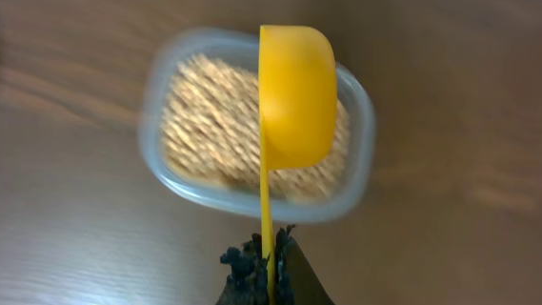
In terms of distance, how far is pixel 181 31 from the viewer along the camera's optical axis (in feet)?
0.937

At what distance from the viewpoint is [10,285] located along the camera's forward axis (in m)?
0.240

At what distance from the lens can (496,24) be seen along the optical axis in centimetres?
37.0

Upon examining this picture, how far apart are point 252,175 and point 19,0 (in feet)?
0.825

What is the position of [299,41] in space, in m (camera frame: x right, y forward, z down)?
(0.011, 0.119, -0.042)

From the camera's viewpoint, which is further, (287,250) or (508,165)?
(508,165)

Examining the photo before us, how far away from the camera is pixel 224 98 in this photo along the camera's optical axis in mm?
240

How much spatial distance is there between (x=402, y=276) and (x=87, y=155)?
31.9 cm

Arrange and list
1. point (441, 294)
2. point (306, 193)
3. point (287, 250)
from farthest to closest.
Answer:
1. point (441, 294)
2. point (306, 193)
3. point (287, 250)

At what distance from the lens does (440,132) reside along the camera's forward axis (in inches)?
13.32

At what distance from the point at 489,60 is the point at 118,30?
40.0 centimetres

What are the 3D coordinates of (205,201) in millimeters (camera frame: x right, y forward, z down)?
(-45, 212, 34)

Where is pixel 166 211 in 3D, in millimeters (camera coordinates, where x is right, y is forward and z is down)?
(-93, 270, 52)

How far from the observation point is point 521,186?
1.164ft

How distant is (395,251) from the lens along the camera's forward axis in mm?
314

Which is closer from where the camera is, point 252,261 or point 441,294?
point 252,261

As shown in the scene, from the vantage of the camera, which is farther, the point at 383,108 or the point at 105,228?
the point at 383,108

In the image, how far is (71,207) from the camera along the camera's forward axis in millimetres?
254

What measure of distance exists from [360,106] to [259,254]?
0.593ft

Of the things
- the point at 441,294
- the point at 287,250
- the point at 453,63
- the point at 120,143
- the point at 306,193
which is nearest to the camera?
the point at 287,250

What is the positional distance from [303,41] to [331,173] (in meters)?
0.148

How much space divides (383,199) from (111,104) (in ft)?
0.898

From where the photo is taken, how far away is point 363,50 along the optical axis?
326 millimetres
